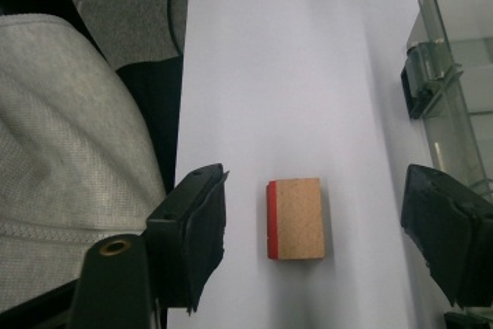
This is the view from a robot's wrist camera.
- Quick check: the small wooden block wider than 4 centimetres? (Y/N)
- N
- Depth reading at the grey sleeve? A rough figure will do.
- In this image, the depth of the grey sleeve is roughly 18 centimetres.
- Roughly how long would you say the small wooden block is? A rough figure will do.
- A ruler laid along the small wooden block would read about 3 centimetres.
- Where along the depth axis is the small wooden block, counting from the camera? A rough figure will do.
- The camera sees the small wooden block at a depth of 13 centimetres.
